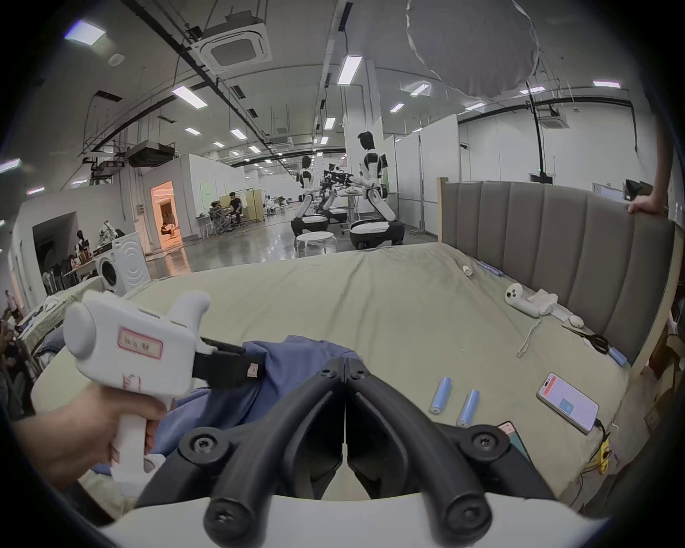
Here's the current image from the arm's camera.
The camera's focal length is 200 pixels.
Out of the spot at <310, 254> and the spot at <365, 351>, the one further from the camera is the spot at <310, 254>.
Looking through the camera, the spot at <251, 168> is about 6.7 m away.
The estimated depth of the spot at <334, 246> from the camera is 1.6 m.
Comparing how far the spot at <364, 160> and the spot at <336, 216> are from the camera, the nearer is the spot at <364, 160>.
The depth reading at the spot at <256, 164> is 6.6 m.
